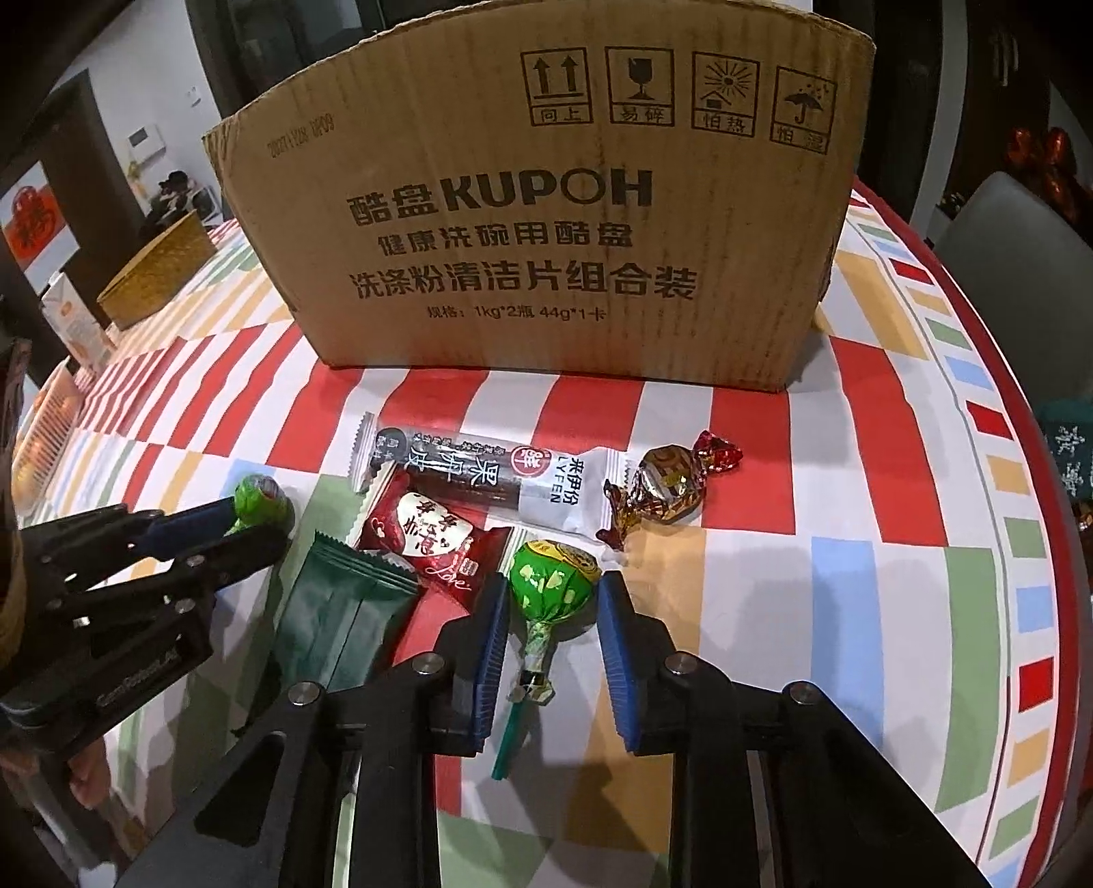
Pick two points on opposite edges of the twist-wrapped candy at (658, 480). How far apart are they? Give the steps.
Real span: about 2.3 cm
Opposite edges: (642, 457), (684, 515)
Apparent span = sqrt((684 - 642)^2 + (515 - 457)^2) = 72 px
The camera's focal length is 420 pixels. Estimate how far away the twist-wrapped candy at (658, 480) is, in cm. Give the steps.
Depth = focal length * real span / apparent span = 420 * 2.3 / 72 = 13.4 cm
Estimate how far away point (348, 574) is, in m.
0.137
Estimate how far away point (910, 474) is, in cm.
13.5
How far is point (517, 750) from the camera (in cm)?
10.8
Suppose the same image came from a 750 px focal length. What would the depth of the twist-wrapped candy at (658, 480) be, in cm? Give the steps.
Depth = focal length * real span / apparent span = 750 * 2.3 / 72 = 24.0 cm
